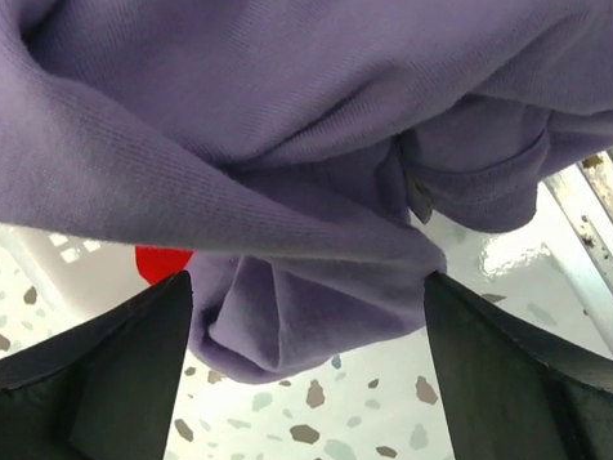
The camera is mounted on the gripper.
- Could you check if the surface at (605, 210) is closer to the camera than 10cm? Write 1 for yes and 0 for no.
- 0
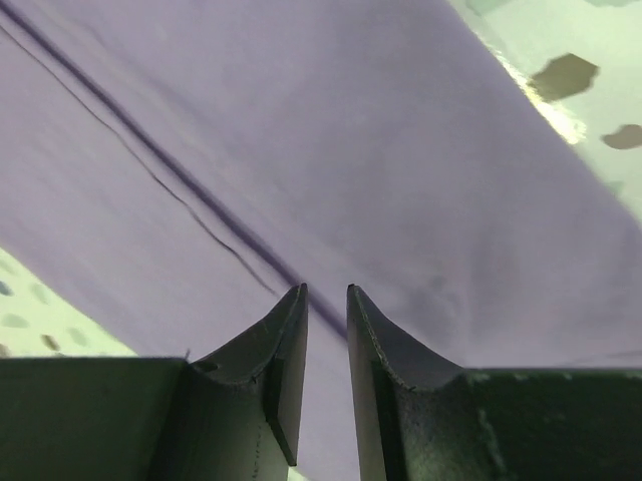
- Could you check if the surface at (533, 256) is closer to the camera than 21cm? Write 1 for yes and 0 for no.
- 1
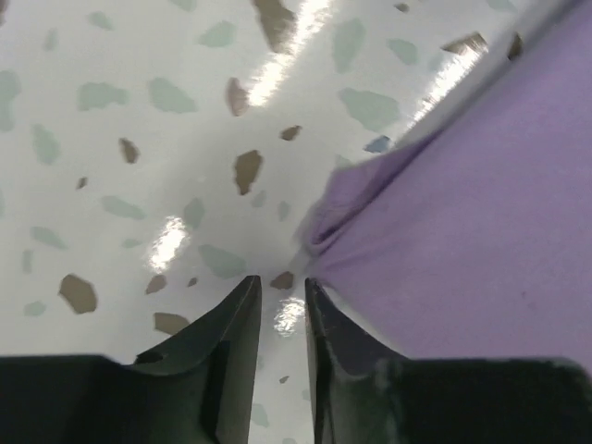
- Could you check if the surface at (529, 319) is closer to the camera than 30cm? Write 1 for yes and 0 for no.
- 1
